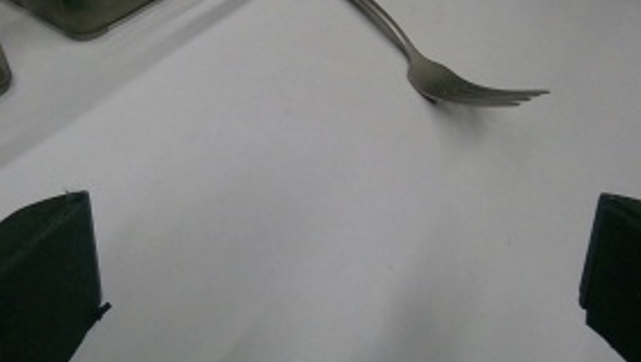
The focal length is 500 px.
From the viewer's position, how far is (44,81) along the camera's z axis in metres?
0.191

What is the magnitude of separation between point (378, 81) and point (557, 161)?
0.080m

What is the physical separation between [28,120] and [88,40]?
0.051 meters

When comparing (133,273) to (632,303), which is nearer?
(632,303)

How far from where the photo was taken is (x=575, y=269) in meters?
0.172

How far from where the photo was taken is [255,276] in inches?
5.98

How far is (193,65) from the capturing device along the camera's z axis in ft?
0.687

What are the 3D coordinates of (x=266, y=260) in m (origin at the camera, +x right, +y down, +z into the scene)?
(-0.017, 0.025, 0.156)

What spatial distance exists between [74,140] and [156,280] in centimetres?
6.6

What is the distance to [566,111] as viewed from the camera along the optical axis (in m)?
0.227

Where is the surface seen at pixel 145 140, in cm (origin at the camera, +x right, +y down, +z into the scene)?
(-6.4, -1.5, 17.9)

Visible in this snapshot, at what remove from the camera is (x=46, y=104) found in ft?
0.600

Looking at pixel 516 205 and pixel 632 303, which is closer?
pixel 632 303

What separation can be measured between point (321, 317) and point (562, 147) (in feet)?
0.427

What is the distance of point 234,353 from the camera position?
0.136 metres

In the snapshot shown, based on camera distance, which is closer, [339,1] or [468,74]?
[468,74]

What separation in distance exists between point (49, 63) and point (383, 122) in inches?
5.48

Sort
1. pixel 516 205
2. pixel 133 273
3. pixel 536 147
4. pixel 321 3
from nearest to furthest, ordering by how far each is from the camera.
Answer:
pixel 133 273, pixel 516 205, pixel 536 147, pixel 321 3

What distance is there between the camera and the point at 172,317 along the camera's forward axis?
0.139m

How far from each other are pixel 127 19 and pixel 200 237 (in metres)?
0.123

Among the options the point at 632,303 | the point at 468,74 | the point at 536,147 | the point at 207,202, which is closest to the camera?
the point at 632,303

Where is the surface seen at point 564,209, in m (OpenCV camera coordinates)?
(0.090, 0.011, 0.189)

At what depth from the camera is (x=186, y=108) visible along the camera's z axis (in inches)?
7.57
